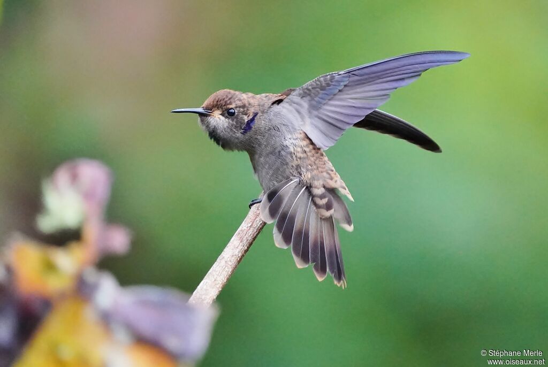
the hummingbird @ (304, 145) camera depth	37 centimetres
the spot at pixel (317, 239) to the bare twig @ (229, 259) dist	7 centimetres
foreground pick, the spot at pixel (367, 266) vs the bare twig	the bare twig
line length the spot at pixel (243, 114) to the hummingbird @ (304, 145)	3 centimetres
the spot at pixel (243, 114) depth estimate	36 centimetres
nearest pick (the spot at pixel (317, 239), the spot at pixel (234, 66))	the spot at pixel (317, 239)
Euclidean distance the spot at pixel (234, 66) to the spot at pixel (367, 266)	13 centimetres
